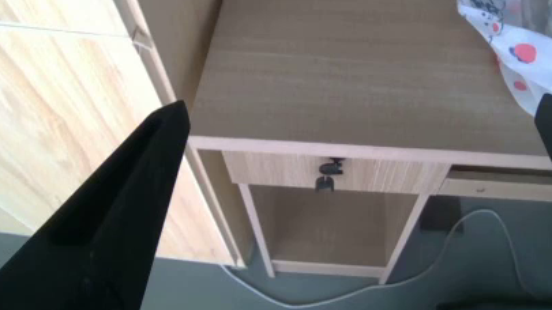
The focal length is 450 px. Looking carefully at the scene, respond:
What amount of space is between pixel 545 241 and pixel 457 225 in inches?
9.14

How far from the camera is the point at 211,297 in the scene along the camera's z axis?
3.668ft

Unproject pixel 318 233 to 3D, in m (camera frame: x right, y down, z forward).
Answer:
(0.100, 0.184, 1.068)

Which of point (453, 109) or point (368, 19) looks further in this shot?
point (368, 19)

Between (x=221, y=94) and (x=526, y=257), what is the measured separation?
0.965 metres

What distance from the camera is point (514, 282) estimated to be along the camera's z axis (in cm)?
108.4

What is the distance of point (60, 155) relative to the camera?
0.701 m

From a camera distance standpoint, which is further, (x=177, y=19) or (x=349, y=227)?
(x=349, y=227)

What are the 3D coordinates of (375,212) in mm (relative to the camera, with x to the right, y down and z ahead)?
(242, 141, 1087)

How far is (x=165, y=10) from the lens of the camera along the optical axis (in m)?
0.492

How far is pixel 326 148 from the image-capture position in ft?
1.664

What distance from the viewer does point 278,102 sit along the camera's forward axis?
0.534 meters

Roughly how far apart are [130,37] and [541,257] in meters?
1.122

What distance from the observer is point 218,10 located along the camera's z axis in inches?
25.67

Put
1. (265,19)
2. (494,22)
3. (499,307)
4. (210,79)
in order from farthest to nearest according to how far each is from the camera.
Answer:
(499,307) → (265,19) → (210,79) → (494,22)

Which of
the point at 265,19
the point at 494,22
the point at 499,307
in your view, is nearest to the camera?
the point at 494,22

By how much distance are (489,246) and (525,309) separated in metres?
0.164

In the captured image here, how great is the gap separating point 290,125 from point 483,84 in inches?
9.69

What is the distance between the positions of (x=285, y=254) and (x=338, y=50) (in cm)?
59.9

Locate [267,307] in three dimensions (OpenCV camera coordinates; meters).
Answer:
(-0.018, 0.363, 1.095)

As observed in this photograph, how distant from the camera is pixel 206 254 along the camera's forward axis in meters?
1.027

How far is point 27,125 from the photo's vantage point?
636mm

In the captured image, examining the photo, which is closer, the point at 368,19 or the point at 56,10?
the point at 56,10
